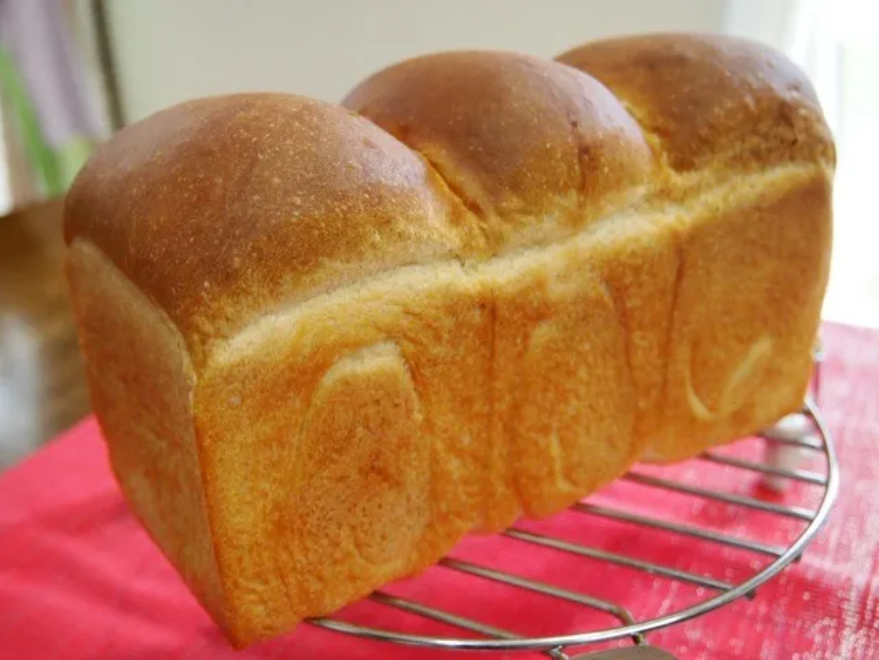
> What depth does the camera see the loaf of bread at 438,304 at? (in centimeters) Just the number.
37.7
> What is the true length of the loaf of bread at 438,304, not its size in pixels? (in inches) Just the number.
8.6
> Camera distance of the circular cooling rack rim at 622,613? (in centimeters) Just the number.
39.0
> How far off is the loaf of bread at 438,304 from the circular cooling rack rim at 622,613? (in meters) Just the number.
0.103
